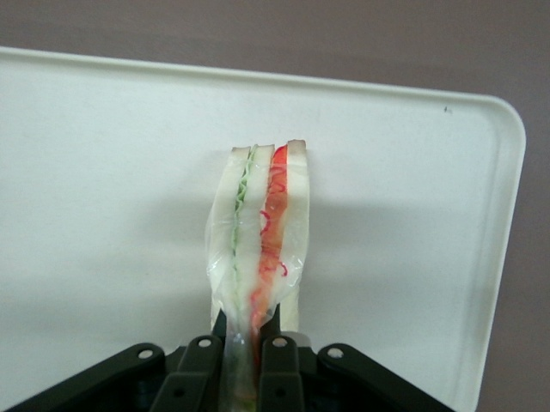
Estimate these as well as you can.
camera-nearest of the point at (436, 148) and the point at (287, 380) ... point at (287, 380)
farther object (the point at (309, 163) | the sandwich) ... point at (309, 163)
the point at (30, 34) camera range (centimeters) ... 19.9
